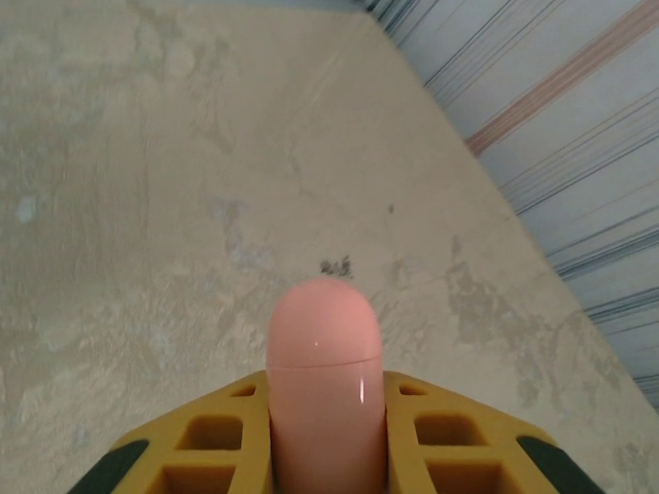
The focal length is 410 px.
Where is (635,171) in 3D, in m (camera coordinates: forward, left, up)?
(0.490, -0.381, 0.093)

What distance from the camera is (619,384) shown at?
48.5 cm

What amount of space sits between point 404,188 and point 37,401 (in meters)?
0.339

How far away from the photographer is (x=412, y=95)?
20.34 inches

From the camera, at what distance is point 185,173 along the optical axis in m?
0.275

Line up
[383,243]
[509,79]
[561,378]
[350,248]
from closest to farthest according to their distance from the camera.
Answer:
1. [350,248]
2. [383,243]
3. [561,378]
4. [509,79]

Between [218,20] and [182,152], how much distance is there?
0.546 ft

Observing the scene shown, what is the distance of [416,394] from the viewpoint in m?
0.080

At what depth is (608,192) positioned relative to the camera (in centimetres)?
51.7

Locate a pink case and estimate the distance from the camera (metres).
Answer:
[323,340], 0.070 metres

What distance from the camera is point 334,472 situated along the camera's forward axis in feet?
0.224

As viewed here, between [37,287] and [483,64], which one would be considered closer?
[37,287]

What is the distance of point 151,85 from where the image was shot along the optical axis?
29.2cm

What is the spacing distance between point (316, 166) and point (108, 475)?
0.312 meters

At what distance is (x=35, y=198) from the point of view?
0.215 metres

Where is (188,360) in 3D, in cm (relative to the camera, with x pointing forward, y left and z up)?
(22.2, 7.6, -6.3)

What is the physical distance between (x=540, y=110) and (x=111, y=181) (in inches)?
20.65

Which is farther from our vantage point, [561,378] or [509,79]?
[509,79]
